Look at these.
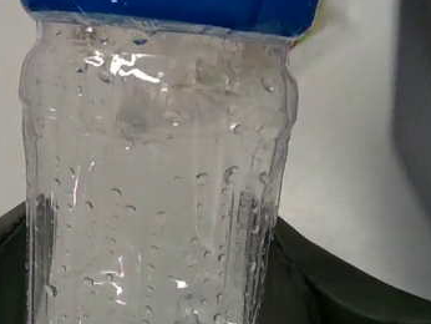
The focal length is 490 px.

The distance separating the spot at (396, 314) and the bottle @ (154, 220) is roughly 4.3 centimeters.
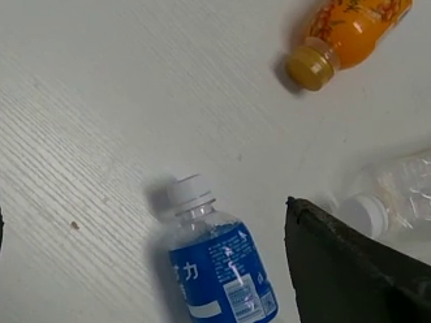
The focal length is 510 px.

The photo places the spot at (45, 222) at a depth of 35.5 centimeters.
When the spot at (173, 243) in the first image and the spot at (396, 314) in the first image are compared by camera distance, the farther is the spot at (173, 243) in the first image.
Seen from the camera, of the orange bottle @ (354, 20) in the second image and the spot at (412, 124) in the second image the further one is the spot at (412, 124) in the second image.
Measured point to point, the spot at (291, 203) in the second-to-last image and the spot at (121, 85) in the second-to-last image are 34.7 centimeters apart.
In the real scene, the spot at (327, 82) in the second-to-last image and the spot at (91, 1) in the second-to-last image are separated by 39.1 centimeters, point to point.
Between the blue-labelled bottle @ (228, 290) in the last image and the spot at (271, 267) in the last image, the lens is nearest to the blue-labelled bottle @ (228, 290) in the last image.
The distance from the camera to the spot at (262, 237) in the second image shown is 44.4 centimeters.
